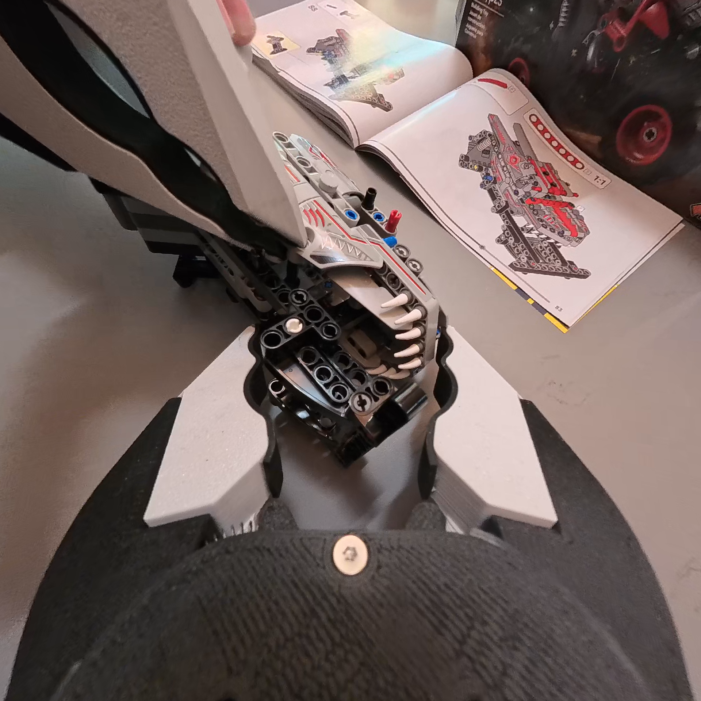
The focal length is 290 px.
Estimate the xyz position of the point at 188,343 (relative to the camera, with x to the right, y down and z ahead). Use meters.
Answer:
(-0.092, -0.004, 0.168)

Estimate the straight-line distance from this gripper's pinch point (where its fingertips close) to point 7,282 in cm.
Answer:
21.6

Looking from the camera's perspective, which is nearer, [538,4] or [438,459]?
[438,459]

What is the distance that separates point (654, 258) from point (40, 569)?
368 mm

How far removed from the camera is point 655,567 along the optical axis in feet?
0.423

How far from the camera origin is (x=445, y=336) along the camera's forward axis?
0.396 feet

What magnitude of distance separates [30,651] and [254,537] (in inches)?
1.29

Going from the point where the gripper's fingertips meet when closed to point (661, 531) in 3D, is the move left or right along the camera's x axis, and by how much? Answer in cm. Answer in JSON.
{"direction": "right", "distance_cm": 14.2}

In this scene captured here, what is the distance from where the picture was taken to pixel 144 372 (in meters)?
0.162

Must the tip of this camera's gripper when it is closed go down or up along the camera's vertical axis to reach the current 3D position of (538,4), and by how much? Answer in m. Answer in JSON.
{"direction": "up", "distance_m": 0.208}

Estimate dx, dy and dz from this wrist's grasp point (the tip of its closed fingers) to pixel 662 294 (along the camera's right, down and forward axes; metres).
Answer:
(0.188, -0.019, 0.024)

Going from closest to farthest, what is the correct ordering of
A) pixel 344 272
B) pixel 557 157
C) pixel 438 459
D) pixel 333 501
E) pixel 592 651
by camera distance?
pixel 592 651 → pixel 438 459 → pixel 344 272 → pixel 333 501 → pixel 557 157

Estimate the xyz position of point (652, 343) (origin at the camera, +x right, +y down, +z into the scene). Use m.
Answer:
(0.170, -0.004, 0.166)

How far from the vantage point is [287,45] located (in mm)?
262

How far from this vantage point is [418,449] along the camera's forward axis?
0.147 m

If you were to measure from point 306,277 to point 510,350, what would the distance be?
0.396 ft

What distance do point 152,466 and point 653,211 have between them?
1.007 feet

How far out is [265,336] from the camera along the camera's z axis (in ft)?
0.340

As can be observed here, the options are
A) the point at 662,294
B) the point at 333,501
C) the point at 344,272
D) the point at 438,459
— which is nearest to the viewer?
the point at 438,459

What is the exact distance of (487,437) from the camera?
75mm

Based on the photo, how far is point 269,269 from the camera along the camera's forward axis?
0.387 ft

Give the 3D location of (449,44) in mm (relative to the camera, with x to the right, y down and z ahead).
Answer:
(90, -279, 268)

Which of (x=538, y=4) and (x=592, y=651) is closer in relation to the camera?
(x=592, y=651)

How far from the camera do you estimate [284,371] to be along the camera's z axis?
0.104 m

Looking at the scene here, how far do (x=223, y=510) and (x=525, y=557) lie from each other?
0.194 ft

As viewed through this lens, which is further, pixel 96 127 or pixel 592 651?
pixel 96 127

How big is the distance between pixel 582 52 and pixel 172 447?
308 millimetres
